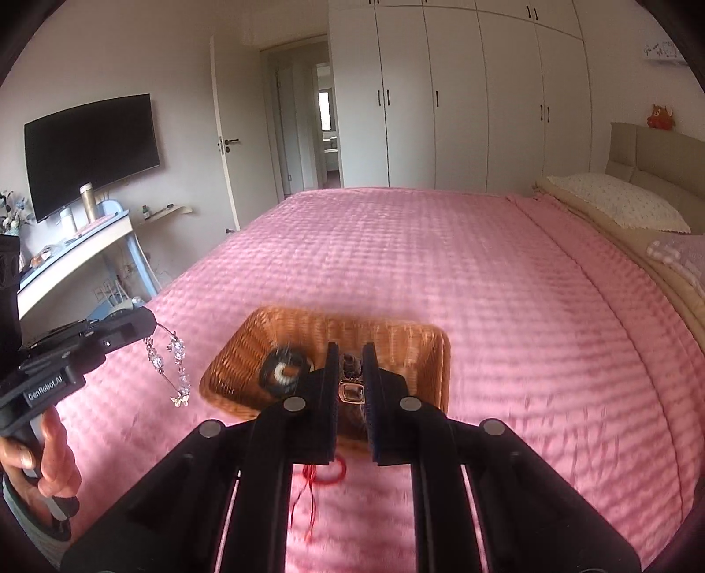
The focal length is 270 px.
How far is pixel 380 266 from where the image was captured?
62.0cm

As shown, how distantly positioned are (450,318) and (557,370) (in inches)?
8.33

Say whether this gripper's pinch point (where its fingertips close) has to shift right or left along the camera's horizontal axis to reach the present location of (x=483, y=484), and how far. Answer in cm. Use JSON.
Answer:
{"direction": "right", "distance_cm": 3.3}

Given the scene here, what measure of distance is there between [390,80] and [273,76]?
238.4cm

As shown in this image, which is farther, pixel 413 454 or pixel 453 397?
pixel 453 397

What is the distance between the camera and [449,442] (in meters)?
0.06

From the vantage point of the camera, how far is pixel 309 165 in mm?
3689

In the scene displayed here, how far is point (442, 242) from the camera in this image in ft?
2.34

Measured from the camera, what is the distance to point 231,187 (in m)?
2.08

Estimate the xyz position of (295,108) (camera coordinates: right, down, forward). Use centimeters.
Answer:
(-79.3, -255.3, 322.4)

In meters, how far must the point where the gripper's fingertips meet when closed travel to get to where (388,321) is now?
0.25

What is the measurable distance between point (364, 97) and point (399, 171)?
636mm

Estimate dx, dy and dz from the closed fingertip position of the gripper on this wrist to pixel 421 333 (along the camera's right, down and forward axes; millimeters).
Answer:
(93, 25, 223)

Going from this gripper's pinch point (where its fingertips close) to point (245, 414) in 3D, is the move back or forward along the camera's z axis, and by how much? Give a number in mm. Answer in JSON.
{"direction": "forward", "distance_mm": 125}

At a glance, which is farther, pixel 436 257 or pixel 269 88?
pixel 269 88

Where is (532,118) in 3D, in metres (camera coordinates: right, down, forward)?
(1.344, -1.248, 1.381)

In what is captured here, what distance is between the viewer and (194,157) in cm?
169.0

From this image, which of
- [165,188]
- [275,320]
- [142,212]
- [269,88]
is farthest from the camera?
[269,88]

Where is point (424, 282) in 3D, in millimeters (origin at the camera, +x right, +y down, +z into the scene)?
(151, -10, 552)

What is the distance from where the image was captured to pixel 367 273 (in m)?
0.59

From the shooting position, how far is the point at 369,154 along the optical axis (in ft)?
6.15

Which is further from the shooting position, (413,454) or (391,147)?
(391,147)

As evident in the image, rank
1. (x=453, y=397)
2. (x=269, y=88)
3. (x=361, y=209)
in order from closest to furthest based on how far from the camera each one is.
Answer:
(x=453, y=397)
(x=361, y=209)
(x=269, y=88)

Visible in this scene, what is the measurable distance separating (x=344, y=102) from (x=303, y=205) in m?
1.15

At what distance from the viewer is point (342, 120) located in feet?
5.76

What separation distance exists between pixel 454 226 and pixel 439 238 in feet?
0.41

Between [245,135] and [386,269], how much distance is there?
2.32m
